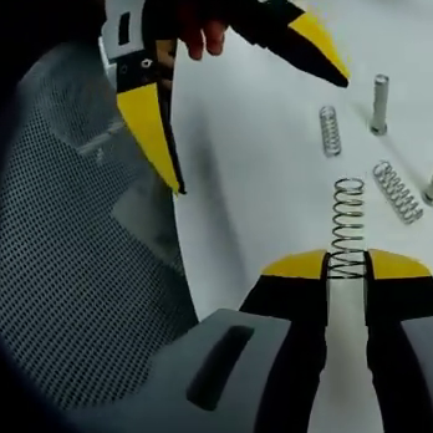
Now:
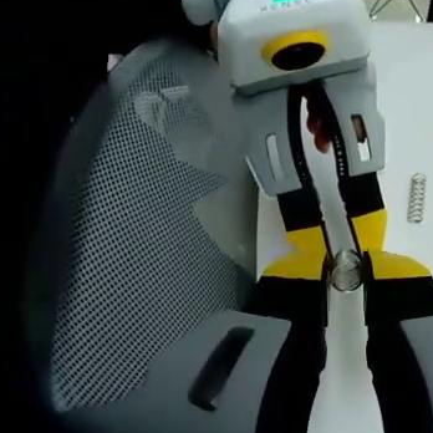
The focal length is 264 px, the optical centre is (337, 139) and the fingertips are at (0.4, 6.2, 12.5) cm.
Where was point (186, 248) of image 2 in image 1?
[110, 251]
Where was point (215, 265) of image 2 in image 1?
[146, 268]
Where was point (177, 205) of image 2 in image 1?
[94, 210]
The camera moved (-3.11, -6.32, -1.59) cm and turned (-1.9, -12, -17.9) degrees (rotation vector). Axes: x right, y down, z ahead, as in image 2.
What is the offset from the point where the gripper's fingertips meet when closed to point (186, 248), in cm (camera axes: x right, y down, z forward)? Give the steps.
Match in image 1: (110, 251)
Lens distortion: too large to triangulate
Depth ≈ 17.9 cm
Right of the camera ≈ -12.5 cm
Down from the camera ≈ 9.0 cm
From the fingertips = (right, down, depth) − fingertips = (-12.5, 9.0, 17.9) − (0.4, 6.2, 12.5) = (-12.9, 2.8, 5.4) cm
Between the fingers? no
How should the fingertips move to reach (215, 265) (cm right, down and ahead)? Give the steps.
Match in image 1: (146, 268)
Lens distortion: too large to triangulate
Depth ≈ 20.2 cm
Right of the camera ≈ -11.1 cm
Down from the camera ≈ 11.5 cm
From the fingertips = (right, down, depth) − fingertips = (-11.1, 11.5, 20.2) − (0.4, 6.2, 12.5) = (-11.5, 5.3, 7.7) cm
Between the fingers? no
